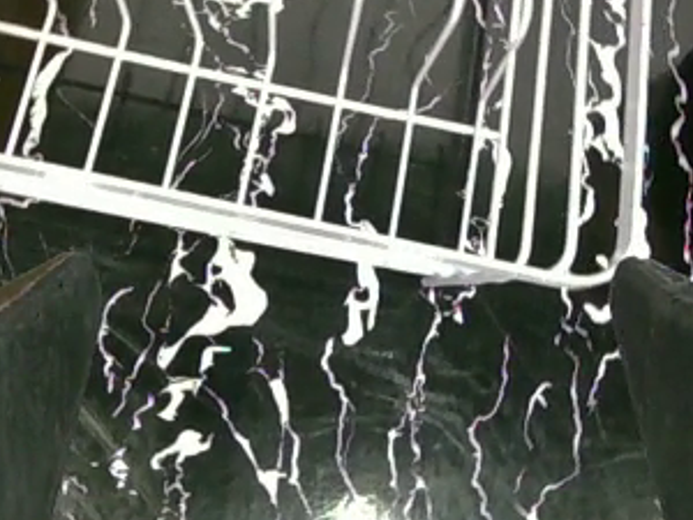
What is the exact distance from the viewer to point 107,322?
0.36 metres

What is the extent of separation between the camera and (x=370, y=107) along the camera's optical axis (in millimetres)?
393

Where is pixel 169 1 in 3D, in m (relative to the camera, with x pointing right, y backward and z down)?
(-0.077, -0.386, -0.113)

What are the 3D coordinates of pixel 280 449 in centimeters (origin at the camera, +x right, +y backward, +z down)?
(-2.5, -36.1, 7.3)

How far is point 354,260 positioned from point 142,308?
0.09 meters

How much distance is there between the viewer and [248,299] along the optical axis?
1.211 ft

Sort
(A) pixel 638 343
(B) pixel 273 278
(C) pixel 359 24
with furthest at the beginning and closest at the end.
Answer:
1. (C) pixel 359 24
2. (B) pixel 273 278
3. (A) pixel 638 343

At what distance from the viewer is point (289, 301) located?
372 mm

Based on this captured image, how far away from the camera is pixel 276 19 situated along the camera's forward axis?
394 mm

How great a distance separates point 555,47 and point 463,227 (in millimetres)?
104

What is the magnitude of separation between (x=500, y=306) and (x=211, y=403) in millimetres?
127

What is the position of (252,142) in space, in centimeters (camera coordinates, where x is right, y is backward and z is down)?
(-3.9, -38.1, -5.0)

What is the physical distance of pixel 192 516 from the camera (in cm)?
35.0

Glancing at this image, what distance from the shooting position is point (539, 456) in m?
0.38

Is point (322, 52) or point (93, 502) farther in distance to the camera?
point (322, 52)

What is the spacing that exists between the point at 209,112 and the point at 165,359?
0.10 metres

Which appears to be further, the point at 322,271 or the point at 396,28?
the point at 396,28

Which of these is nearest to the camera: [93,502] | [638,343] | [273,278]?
[638,343]

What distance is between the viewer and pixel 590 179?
1.345ft

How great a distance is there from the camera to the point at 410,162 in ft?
1.29

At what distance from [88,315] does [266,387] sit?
0.22m

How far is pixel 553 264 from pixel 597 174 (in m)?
0.05

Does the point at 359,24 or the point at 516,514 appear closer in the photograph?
the point at 516,514
